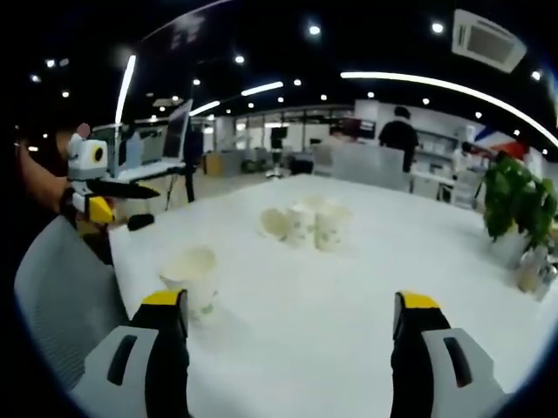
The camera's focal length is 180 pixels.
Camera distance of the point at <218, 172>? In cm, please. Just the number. 501.9
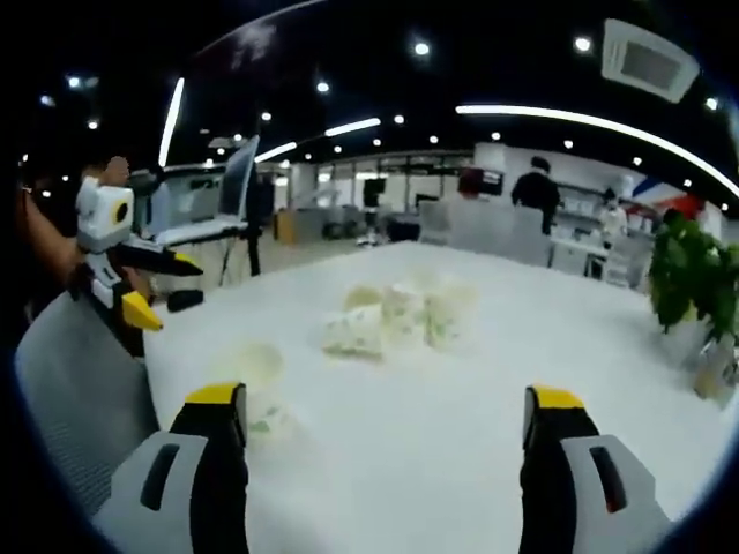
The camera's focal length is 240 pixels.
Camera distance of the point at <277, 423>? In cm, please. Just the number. 17.0
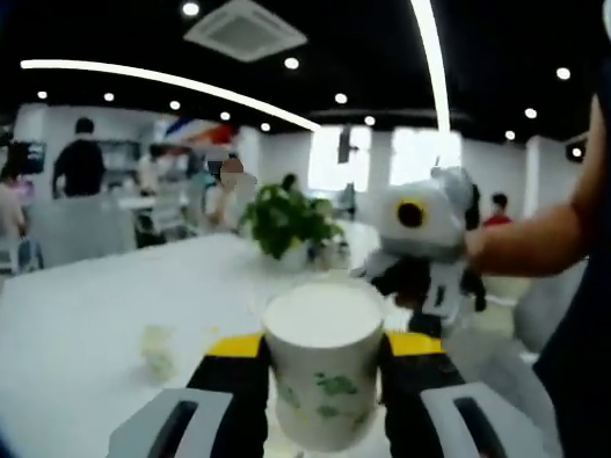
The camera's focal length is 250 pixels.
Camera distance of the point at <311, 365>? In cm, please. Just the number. 8.2
